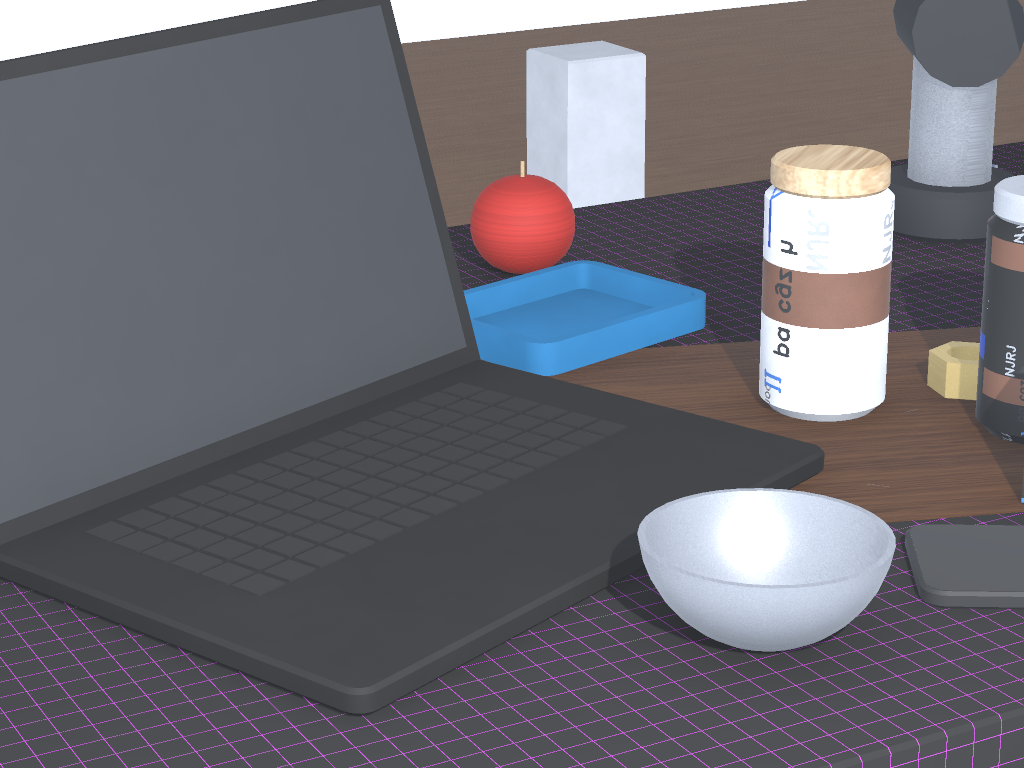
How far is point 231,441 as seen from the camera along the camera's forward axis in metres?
1.12

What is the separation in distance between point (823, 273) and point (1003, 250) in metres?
0.09

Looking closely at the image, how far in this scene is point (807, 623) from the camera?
2.966 feet

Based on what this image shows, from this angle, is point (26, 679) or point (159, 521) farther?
point (159, 521)

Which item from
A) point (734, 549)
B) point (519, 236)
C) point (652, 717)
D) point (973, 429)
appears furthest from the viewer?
point (519, 236)

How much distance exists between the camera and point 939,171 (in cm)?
152.6

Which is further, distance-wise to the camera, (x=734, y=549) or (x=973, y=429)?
(x=973, y=429)

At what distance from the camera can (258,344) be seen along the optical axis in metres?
1.14

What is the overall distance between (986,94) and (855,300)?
403 mm

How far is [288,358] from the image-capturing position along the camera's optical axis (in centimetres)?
115.1

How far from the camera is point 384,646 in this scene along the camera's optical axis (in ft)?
2.99

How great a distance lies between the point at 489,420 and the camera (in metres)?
1.16

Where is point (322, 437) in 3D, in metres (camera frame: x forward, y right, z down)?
(1.137, -0.095, 0.027)

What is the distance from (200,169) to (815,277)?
12.48 inches

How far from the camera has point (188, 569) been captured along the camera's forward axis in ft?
3.22

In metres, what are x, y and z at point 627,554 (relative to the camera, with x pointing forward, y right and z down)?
(0.999, 0.051, 0.075)

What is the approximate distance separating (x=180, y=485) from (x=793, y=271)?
333 mm
